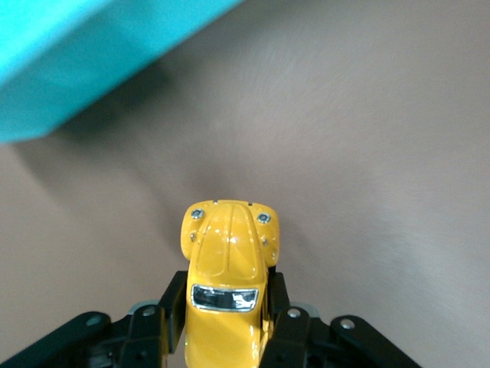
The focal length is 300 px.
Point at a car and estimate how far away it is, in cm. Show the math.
Pixel: (228, 237)
Opposite edges: (187, 284), (266, 284)
Span in the image = 266 - 187 = 79 px
Physical span: about 3.5 cm
Depth = focal length * physical span / span in the image = 300 * 3.5 / 79 = 13.3 cm
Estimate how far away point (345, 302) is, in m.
0.235
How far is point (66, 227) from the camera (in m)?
0.247
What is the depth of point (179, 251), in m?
0.241
